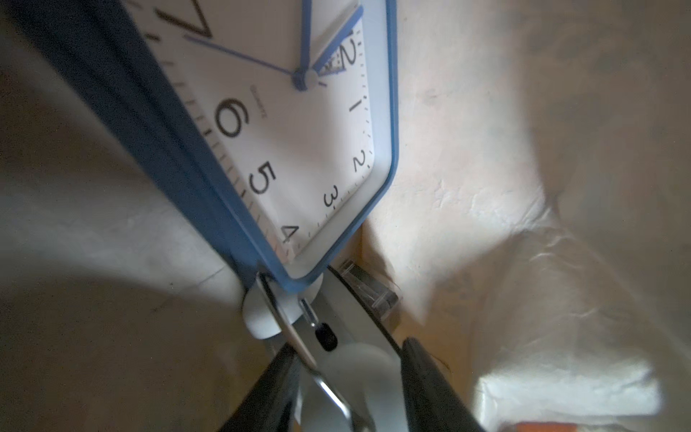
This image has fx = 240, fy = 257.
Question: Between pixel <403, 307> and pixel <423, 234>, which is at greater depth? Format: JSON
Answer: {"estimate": "pixel <403, 307>"}

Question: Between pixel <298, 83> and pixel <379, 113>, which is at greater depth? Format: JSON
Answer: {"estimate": "pixel <379, 113>"}

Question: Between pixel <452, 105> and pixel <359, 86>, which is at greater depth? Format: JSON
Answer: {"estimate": "pixel <452, 105>"}

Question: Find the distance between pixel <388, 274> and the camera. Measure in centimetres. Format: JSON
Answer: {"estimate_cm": 21.9}

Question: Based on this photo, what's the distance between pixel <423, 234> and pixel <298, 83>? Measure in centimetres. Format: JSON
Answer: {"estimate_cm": 14.3}

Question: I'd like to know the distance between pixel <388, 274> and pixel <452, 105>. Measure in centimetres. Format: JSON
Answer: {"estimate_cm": 13.8}

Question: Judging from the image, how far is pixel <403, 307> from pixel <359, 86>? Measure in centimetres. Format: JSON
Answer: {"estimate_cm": 18.4}

